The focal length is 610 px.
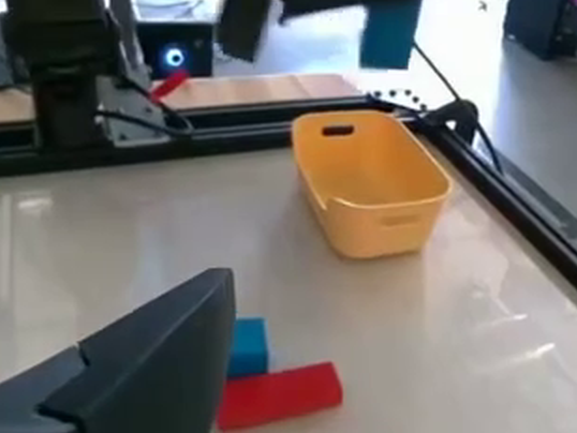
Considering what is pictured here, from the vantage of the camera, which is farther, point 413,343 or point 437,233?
point 437,233

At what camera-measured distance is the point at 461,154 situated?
24.24 inches

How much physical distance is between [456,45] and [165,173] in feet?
10.497

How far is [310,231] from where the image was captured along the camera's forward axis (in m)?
0.516

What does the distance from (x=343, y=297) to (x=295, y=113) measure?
277 mm

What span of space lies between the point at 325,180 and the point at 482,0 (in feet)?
13.030

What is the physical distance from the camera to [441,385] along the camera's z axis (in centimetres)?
38.9

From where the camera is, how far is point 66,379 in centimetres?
7.0

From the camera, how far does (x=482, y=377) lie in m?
0.394

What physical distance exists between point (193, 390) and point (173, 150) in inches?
20.54

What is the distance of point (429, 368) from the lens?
1.309 ft

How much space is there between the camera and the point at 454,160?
0.624 metres

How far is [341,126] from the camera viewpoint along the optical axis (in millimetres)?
572

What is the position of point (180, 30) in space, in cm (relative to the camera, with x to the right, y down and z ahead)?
(-34.0, -60.1, 200.1)

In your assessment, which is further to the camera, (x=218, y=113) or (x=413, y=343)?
(x=218, y=113)

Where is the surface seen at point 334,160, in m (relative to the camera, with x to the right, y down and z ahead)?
(0.045, -0.053, 0.571)

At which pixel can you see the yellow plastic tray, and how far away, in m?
[369, 184], 0.569 m
